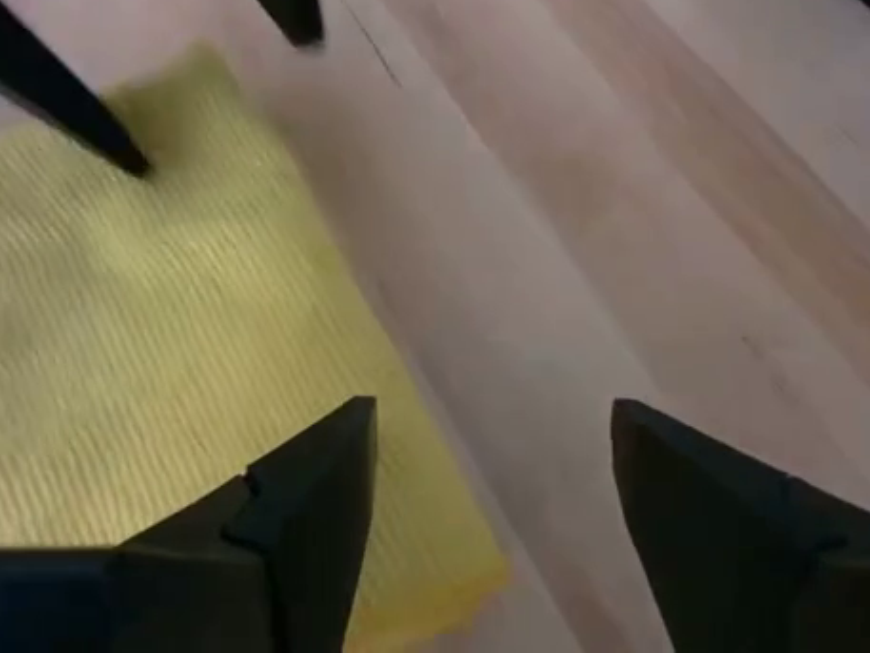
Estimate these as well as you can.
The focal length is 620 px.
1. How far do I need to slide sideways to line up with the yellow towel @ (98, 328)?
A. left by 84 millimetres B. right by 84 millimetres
A. left by 84 millimetres
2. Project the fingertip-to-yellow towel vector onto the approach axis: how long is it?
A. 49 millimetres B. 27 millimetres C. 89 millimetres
B. 27 millimetres
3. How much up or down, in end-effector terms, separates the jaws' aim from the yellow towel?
Up by 8 millimetres
